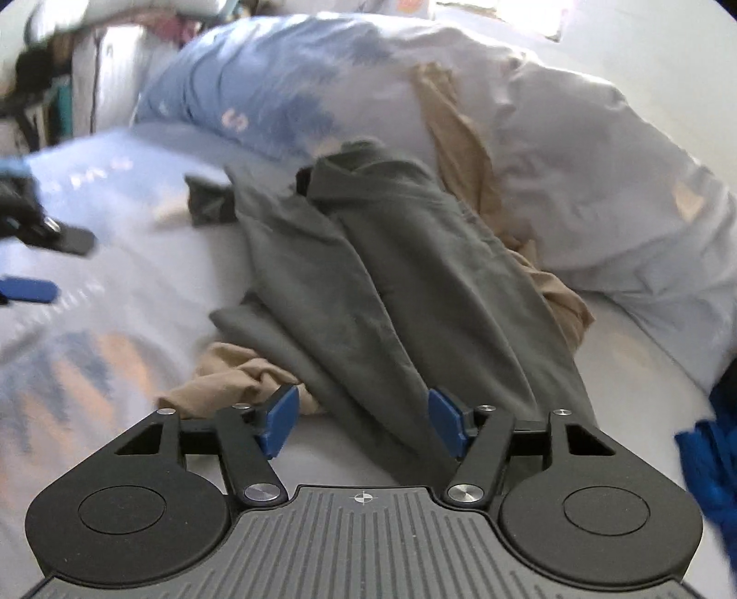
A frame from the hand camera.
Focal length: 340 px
the crumpled dark grey garment at (383, 277) to the heaped duvet at (576, 184) straight line: 34cm
the crumpled dark grey garment at (383, 277) camera distance: 24cm
spatial distance the spot at pixel (600, 243) to the spot at pixel (453, 77): 30cm
the heaped duvet at (576, 184) camera depth: 38cm
farther target (the spot at pixel (97, 390), the spot at pixel (453, 77)): the spot at pixel (453, 77)
